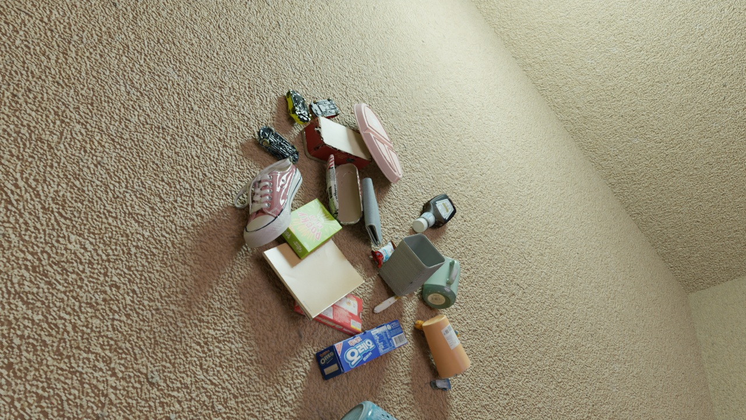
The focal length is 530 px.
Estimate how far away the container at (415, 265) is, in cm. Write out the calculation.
Edge pixels: (431, 242), (388, 286)
Actual span ≈ 13.8 cm
Apparent span = √((431 − 388)² + (286 − 242)²) = 62 px
Distance = focal length × actual span ÷ apparent span = 530 × 13.8 ÷ 62 = 118.0 cm
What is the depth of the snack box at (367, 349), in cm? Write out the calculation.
Edge pixels: (319, 367), (403, 331)
Actual span ≈ 17.7 cm
Apparent span = √((403 − 319)² + (367 − 331)²) = 91 px
Distance = focal length × actual span ÷ apparent span = 530 × 17.7 ÷ 91 = 103.1 cm
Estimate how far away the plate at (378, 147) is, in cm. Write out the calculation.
Edge pixels: (358, 103), (397, 182)
Actual span ≈ 22.5 cm
Apparent span = √((397 − 358)² + (182 − 103)²) = 88 px
Distance = focal length × actual span ÷ apparent span = 530 × 22.5 ÷ 88 = 135.5 cm
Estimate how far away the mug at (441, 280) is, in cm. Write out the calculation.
Edge pixels: (444, 256), (444, 308)
Actual span ≈ 12.6 cm
Apparent span = 308 − 256 = 52 px
Distance = focal length × actual span ÷ apparent span = 530 × 12.6 ÷ 52 = 128.4 cm
